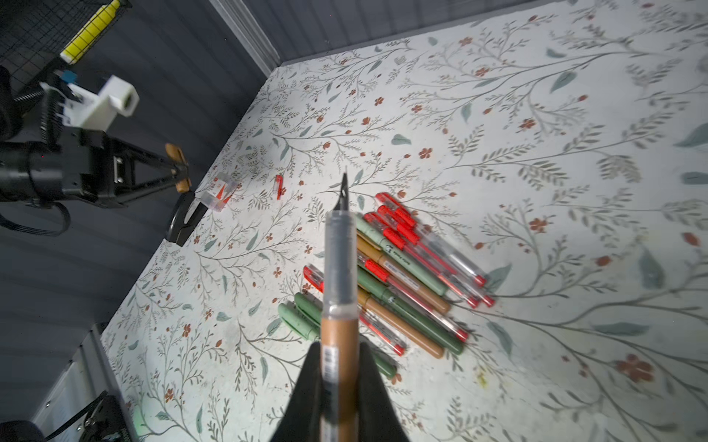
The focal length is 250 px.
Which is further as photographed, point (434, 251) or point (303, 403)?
point (434, 251)

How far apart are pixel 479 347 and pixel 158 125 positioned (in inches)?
27.56

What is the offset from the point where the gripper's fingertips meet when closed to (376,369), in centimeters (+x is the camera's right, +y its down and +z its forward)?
(1.0, -0.5, -1.7)

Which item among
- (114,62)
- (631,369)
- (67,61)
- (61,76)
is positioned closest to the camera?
(631,369)

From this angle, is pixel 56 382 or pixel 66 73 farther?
pixel 56 382

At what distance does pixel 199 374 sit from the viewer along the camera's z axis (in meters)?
0.332

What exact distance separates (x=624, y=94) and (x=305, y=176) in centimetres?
37.7

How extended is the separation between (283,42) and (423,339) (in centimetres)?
73.0

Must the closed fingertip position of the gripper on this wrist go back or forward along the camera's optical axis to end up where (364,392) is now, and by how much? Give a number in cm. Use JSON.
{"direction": "back", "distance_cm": 2.5}

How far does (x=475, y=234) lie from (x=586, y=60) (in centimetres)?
22.1

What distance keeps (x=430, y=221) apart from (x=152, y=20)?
0.681 meters

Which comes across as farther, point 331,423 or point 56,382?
point 56,382

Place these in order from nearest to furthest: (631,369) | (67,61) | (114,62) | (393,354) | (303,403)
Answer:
(303,403) → (631,369) → (393,354) → (67,61) → (114,62)

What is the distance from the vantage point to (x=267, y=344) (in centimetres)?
30.2

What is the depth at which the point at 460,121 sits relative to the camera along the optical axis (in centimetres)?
31.2

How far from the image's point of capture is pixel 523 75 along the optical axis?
0.297m

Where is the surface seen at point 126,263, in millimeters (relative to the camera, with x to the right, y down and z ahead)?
(-481, 96, 552)

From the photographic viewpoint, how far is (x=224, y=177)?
0.490 metres

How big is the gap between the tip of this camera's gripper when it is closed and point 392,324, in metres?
0.155

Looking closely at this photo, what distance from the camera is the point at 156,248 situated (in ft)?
1.931

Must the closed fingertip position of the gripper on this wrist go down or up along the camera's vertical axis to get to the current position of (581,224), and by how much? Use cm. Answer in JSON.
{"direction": "up", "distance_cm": 4.5}

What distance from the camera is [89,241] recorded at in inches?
19.66

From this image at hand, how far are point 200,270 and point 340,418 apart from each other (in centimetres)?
44.1

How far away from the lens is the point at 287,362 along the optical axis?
27.9cm

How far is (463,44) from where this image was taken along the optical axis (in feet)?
1.215

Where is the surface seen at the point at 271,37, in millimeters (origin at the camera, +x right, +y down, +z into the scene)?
(-190, -448, 663)

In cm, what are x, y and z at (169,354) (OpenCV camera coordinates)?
(-26.3, 19.5, 37.7)
